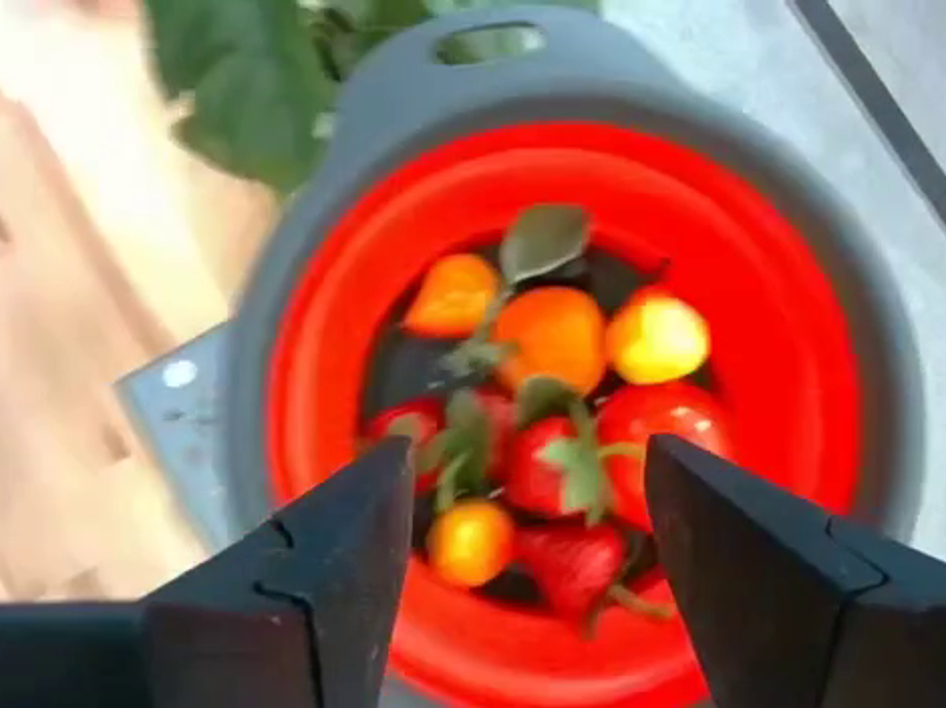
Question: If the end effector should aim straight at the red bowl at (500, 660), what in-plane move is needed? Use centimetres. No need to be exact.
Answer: 1 left, 10 down

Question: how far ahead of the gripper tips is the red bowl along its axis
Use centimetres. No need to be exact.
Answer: 6

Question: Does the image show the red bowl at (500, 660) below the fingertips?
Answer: yes

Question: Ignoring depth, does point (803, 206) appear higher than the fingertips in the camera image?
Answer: yes

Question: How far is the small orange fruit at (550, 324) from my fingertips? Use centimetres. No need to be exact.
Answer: 12

